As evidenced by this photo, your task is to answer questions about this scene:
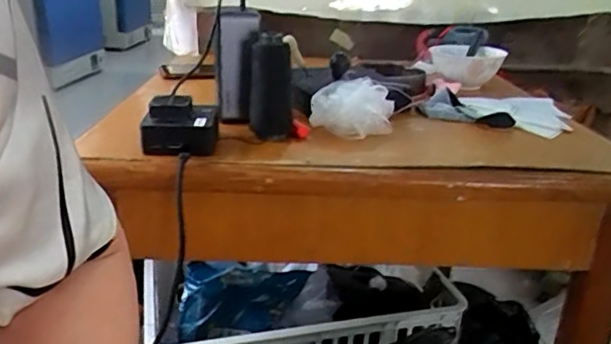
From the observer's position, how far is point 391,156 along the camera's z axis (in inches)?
22.34

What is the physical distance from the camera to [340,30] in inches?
45.14

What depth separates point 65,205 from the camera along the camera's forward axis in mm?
290

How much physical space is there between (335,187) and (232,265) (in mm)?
316

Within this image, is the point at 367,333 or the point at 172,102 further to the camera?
the point at 367,333

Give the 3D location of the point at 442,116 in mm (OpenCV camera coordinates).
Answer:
(181, -74, 723)

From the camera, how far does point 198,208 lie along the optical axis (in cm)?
55.9

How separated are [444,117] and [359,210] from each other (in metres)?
0.243

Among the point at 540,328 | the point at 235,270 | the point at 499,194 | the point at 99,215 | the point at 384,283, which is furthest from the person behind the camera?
the point at 540,328

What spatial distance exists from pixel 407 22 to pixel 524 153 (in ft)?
2.033

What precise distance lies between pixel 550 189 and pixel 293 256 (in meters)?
0.274

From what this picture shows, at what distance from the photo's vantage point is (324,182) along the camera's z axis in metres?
0.543

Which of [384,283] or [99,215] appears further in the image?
[384,283]

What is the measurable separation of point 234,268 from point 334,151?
316mm

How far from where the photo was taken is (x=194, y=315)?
81.3cm

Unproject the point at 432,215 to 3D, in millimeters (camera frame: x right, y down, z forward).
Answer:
(125, 43, 538)

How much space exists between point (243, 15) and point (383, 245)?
1.002 feet

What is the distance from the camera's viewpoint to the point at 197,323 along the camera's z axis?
0.795 metres

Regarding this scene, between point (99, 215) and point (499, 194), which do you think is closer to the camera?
point (99, 215)

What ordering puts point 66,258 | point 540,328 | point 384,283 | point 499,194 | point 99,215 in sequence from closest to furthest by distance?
point 66,258 < point 99,215 < point 499,194 < point 384,283 < point 540,328

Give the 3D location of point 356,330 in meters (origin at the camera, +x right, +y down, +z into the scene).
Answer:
(0.075, 0.236, 0.812)

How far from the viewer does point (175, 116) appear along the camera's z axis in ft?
1.820

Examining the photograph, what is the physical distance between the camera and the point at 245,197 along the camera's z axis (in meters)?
0.548
